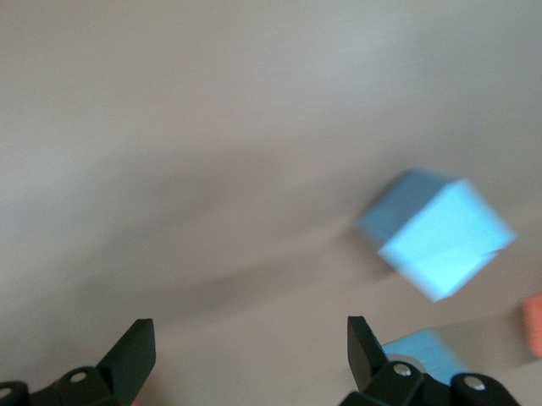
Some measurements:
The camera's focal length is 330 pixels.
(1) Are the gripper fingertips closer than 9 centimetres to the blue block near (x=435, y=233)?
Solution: No
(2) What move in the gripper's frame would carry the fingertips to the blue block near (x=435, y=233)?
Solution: Right by 11.6 centimetres, up by 3.6 centimetres, forward by 4.9 centimetres
